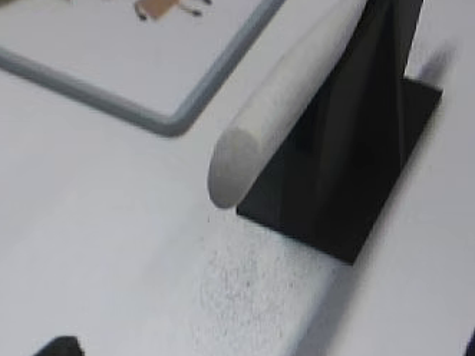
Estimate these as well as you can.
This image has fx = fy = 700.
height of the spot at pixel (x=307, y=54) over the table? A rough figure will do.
Its height is 14 centimetres.
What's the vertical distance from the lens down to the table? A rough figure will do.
The camera is at 34 centimetres.
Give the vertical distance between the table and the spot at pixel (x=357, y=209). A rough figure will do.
It's 0 centimetres up.
